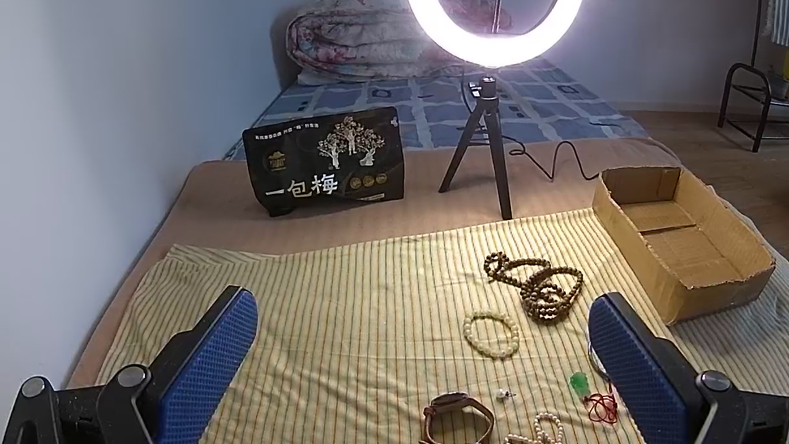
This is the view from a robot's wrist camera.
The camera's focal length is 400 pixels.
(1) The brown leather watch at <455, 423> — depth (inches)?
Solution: Roughly 11.8 inches
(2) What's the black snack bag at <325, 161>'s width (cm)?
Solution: Roughly 12.2 centimeters
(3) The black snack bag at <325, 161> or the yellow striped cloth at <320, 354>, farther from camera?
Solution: The black snack bag
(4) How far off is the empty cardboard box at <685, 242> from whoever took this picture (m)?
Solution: Roughly 0.475 meters
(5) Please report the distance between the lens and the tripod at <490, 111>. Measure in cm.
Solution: Roughly 55.8 centimeters
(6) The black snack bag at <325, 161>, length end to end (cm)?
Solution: Roughly 23.6 centimeters
